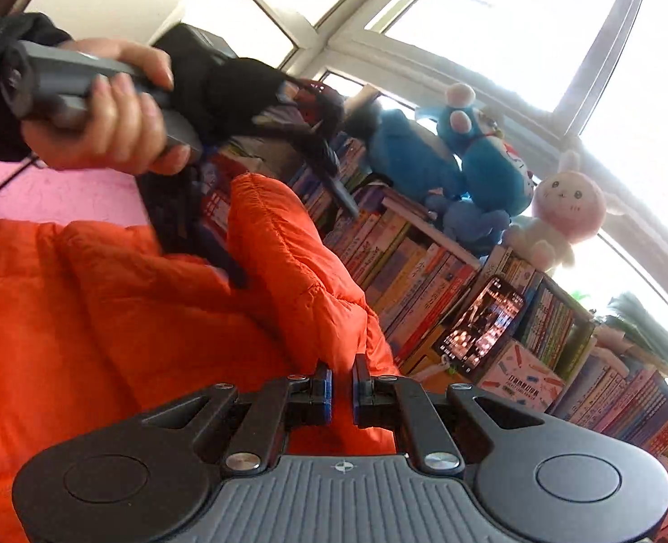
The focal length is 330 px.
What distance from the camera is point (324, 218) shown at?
579 mm

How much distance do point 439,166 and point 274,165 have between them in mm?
291

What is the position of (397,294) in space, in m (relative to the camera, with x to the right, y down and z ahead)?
(0.104, 0.038, 0.555)

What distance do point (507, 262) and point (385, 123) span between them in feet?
1.022

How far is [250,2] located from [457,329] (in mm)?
869

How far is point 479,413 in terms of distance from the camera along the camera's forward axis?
7.1 centimetres

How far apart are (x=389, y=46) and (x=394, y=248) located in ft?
1.937

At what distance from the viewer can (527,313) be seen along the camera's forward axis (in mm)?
492

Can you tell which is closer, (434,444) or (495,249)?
(434,444)

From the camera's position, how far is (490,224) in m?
0.503

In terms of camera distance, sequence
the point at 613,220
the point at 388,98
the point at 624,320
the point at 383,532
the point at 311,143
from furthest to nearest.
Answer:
1. the point at 388,98
2. the point at 613,220
3. the point at 624,320
4. the point at 311,143
5. the point at 383,532

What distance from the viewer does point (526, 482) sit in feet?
0.146

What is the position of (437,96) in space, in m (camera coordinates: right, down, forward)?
(0.242, -0.417, 0.701)

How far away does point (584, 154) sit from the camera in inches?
21.00

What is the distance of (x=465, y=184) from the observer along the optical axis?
0.534m

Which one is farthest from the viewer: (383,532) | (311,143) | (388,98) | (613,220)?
(388,98)

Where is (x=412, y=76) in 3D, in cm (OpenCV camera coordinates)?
(19.2, -48.7, 72.7)

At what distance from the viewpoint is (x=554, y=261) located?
18.81 inches

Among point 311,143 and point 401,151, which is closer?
point 311,143

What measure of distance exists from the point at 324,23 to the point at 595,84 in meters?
0.753

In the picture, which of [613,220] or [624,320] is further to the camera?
[613,220]

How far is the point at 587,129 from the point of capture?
1.794 feet

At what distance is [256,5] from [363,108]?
462mm
